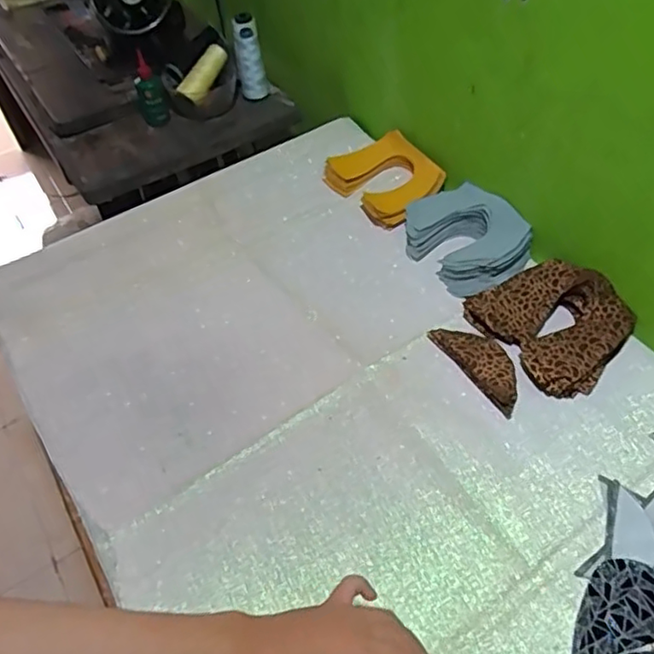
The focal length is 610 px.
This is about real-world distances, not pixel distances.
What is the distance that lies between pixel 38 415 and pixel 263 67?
673 millimetres

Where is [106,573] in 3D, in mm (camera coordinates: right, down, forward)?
(-201, 224, 564)

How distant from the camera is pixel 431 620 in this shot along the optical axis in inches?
20.74

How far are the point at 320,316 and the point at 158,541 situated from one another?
31.2 centimetres

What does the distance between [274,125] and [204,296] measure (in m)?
0.395

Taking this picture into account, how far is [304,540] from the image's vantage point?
1.885 ft

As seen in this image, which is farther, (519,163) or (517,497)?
(519,163)

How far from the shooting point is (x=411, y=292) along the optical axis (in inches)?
29.92

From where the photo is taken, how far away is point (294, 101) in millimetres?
1062

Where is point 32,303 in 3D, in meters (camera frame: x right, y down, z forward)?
(-0.381, -0.030, 0.795)

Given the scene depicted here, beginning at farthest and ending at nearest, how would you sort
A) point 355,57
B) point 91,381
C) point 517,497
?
point 355,57 → point 91,381 → point 517,497

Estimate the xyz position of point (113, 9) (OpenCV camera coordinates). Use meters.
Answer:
(-0.337, -0.502, 0.964)

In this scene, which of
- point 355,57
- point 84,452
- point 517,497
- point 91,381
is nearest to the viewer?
point 517,497

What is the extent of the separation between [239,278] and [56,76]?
66.3 centimetres

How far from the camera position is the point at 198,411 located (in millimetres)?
674

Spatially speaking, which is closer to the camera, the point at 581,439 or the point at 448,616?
the point at 448,616

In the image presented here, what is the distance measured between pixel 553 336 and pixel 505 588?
0.885ft

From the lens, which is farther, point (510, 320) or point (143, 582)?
point (510, 320)

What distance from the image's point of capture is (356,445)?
626 millimetres

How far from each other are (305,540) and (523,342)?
0.311 m

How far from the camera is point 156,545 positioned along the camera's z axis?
58.0cm

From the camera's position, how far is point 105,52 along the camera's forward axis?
1.080 meters

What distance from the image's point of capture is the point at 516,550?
0.554m
